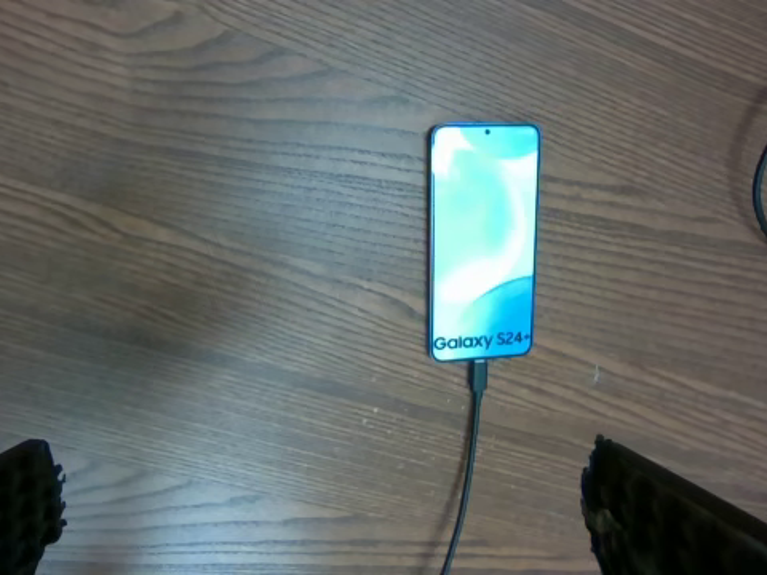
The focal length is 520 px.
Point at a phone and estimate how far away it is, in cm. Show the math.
Pixel: (486, 154)
Endpoints: (483, 358), (485, 124)
Span in the image = sqrt((485 - 483)**2 + (358 - 124)**2) = 234 px
True span ~ 15.6 cm
Depth = focal length * true span / span in the image = 520 * 15.6 / 234 = 34.7 cm
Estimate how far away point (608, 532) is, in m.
0.084
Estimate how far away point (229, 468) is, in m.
0.353
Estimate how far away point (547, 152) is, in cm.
35.1
